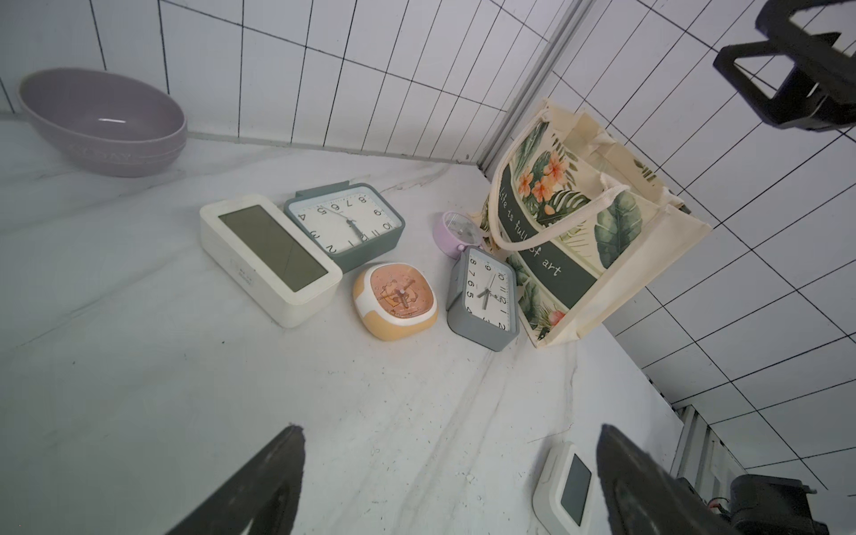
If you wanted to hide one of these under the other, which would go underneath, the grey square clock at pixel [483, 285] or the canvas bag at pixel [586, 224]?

the grey square clock

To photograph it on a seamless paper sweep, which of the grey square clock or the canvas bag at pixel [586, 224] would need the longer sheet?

the canvas bag

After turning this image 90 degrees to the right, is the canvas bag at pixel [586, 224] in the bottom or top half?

bottom

